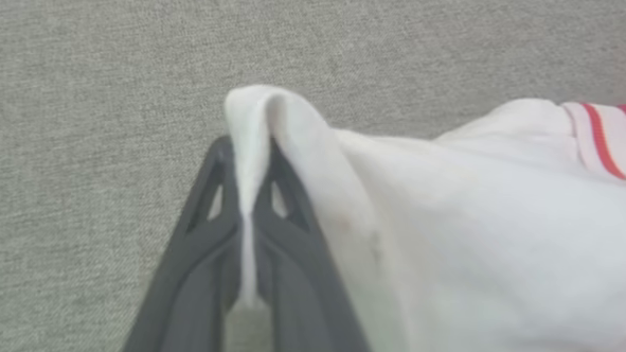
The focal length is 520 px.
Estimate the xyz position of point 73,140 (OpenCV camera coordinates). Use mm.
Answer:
(-82, -12, 171)

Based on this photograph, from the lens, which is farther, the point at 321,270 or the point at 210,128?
the point at 210,128

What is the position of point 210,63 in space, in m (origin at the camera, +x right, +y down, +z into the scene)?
(-0.040, -0.043, 0.194)

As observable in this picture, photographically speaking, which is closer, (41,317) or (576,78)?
(41,317)

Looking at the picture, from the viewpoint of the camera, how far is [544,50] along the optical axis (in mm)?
209

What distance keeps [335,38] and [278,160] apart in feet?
0.414

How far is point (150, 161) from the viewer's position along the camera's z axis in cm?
16.9

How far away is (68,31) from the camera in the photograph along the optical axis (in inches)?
7.87

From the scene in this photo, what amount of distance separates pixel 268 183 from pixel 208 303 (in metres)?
0.024

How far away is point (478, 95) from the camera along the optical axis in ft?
0.635

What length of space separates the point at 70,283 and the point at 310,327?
0.106 meters

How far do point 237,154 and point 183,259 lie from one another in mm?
23

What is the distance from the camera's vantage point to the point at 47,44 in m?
0.195

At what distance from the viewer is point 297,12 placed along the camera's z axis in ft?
0.696

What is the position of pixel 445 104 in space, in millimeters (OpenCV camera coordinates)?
(48, -26, 191)

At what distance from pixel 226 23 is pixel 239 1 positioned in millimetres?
15

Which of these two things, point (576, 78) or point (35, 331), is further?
point (576, 78)

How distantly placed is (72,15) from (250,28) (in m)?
0.076

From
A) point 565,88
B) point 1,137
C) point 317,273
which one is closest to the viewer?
point 317,273

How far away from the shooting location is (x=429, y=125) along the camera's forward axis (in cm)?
18.5

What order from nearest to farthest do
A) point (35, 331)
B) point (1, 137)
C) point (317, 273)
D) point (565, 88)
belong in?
point (317, 273)
point (35, 331)
point (1, 137)
point (565, 88)

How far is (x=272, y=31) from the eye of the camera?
0.675 feet

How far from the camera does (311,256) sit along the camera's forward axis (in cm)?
7.5
